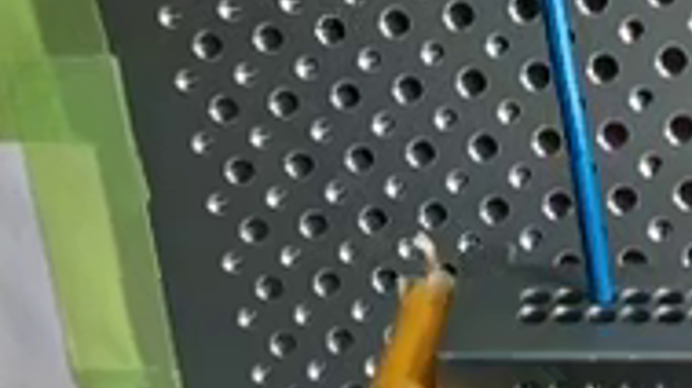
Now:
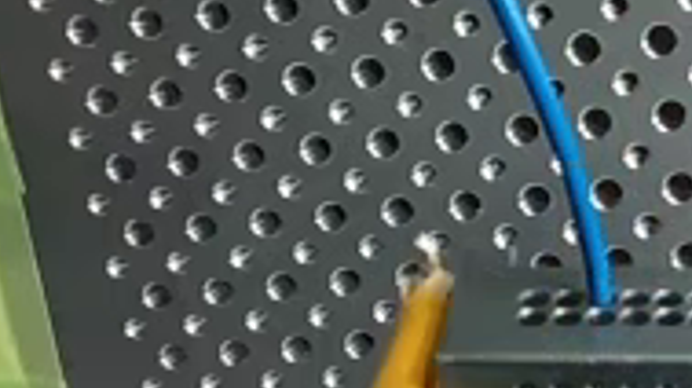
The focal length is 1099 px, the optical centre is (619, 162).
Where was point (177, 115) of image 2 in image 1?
[294, 121]
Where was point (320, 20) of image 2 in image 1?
[428, 35]
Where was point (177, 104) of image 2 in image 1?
[294, 111]
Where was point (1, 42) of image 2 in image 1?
[131, 54]
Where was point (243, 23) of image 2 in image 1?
[356, 38]
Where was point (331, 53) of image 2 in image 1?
[437, 65]
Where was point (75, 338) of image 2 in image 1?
[190, 328]
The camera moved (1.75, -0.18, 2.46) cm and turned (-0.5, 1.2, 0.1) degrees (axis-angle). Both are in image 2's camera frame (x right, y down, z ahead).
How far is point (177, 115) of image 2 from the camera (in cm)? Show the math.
Match in image 1: (294, 121)
Lens distortion: small
With the camera's turn undone = (294, 121) rotated by (0.5, -1.2, -0.1) degrees = (269, 112)
Parallax in x = 269 - 177 = 92 px
Pixels from centre = 269 - 619 = -350 px
Depth = (focal length · move right - pixels from centre · move ahead) / parallax = (1099 · 1.75 - (-350) · 2.46) / 92 = (1923.25 - (-861)) / 92 = 2784.25 / 92 = 30.3 cm
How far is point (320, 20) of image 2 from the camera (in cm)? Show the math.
Match in image 1: (428, 35)
Lens distortion: small
With the camera's turn undone = (428, 35) rotated by (0.5, -1.2, -0.1) degrees = (404, 25)
Parallax in x = 404 - 320 = 84 px
Pixels from centre = 404 - 619 = -215 px
Depth = (focal length · move right - pixels from centre · move ahead) / parallax = (1099 · 1.75 - (-215) · 2.46) / 84 = (1923.25 - (-528.9)) / 84 = 2452.15 / 84 = 29.2 cm
